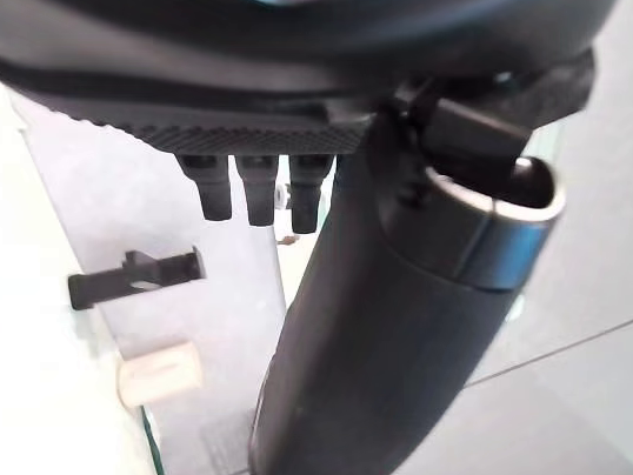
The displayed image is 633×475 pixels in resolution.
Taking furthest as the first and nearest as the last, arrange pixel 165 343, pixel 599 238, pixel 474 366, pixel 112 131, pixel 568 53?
pixel 599 238 → pixel 165 343 → pixel 112 131 → pixel 474 366 → pixel 568 53

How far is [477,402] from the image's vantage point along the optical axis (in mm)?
922

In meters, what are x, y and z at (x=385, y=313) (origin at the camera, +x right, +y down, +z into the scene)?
(0.012, 0.013, 0.061)

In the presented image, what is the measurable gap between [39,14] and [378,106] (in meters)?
0.04

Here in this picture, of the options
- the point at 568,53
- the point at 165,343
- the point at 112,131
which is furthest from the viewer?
the point at 165,343

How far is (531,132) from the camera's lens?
0.05 metres

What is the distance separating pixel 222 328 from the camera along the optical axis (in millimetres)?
678

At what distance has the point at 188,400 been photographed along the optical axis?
718 mm

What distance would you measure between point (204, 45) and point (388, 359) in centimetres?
5.7

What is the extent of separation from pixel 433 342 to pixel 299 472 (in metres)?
0.05

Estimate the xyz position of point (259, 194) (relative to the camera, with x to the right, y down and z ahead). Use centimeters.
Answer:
(-2.4, -1.8, 15.0)

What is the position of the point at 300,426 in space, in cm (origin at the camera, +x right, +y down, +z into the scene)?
(-0.4, 4.3, 7.9)

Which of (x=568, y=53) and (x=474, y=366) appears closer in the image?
(x=568, y=53)

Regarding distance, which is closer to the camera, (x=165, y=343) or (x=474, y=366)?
(x=474, y=366)

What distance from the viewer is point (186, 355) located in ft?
2.12

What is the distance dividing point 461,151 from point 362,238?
0.02 m

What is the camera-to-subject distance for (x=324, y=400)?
73 millimetres

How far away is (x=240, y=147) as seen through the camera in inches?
3.04

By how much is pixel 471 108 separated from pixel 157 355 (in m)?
0.68

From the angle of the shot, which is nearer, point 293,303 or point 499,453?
point 293,303

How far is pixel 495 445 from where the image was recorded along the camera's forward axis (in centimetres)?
101.5

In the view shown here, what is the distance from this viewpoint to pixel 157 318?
0.62 metres
